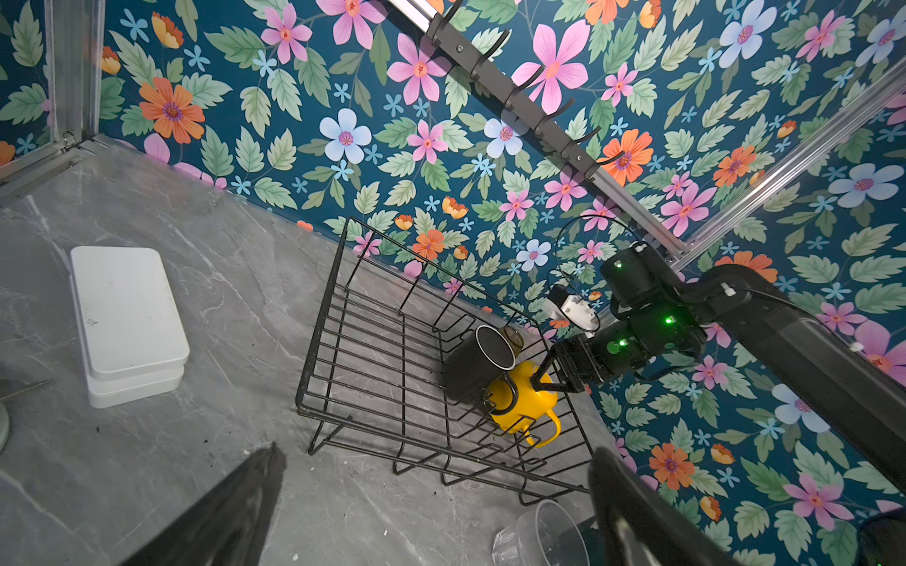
Query: How far the fingers are from the yellow mug at (533, 403)? Give it in cm.
Result: around 44.7cm
Query: teleop check: sideways distance from claw to the black mug at (482, 358)? Give it in cm.
Result: 7.6cm to the right
Query: 17cm forward along the gripper axis — would that still leave it short of the black mug at (482, 358)? (yes/no)
Result: yes
